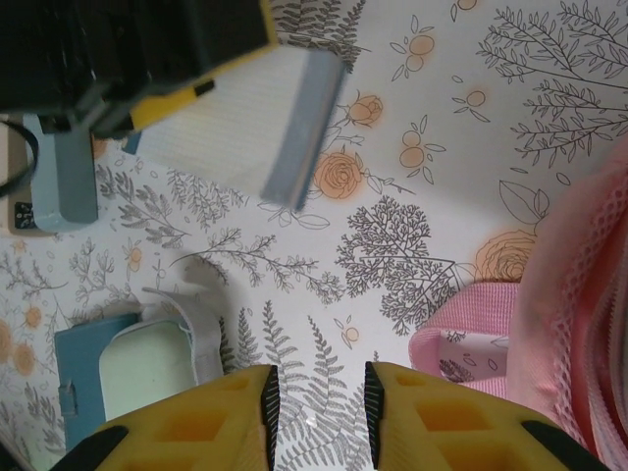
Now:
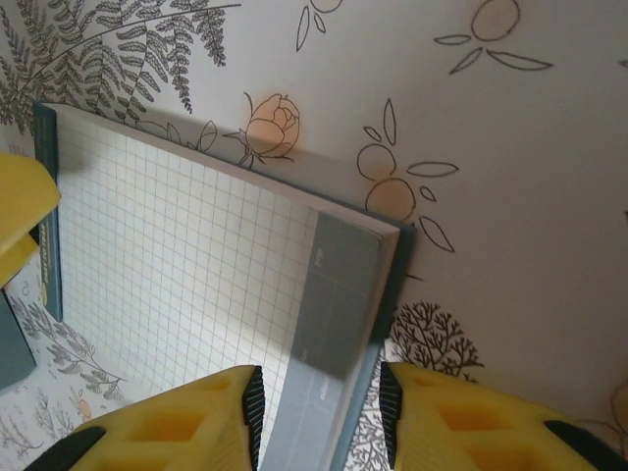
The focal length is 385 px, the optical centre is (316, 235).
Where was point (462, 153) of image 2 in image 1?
[449, 144]
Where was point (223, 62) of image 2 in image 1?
[351, 72]
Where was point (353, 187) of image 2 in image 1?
[397, 147]
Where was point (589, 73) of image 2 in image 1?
[500, 128]
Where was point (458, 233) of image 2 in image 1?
[438, 176]
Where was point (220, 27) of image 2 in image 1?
[356, 56]
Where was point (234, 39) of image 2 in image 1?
[361, 64]
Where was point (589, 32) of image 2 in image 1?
[504, 114]
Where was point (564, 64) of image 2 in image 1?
[494, 122]
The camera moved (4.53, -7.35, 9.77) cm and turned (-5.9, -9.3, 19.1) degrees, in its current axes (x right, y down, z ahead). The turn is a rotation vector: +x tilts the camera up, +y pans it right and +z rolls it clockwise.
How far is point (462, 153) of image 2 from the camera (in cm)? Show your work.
Same point in image 1: (449, 144)
Lens distortion: small
Corrected for the turn = (449, 144) rotated by (5.9, 9.3, -19.1) degrees = (480, 40)
Disparity in y = 40 - 153 = -113 px
Pixels from centre = 40 - 235 = -195 px
Depth = (focal length · move down - pixels from centre · move ahead) / disparity = (385 · (-7.35) - (-195) · 9.77) / (-113) = (-2829.75 - (-1905.15)) / (-113) = -924.6 / (-113) = 8.2 cm
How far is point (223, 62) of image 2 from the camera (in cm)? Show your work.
Same point in image 1: (351, 72)
Lens distortion: small
Corrected for the turn = (351, 72) rotated by (5.9, 9.3, -19.1) degrees = (351, 7)
Disparity in x = 351 - 223 = 128 px
Pixels from centre = 351 - 316 = 35 px
Depth = (focal length · move right - pixels from centre · move ahead) / disparity = (385 · 4.53 - 35 · 9.77) / 128 = (1744.05 - 341.95) / 128 = 1402.1 / 128 = 11.0 cm
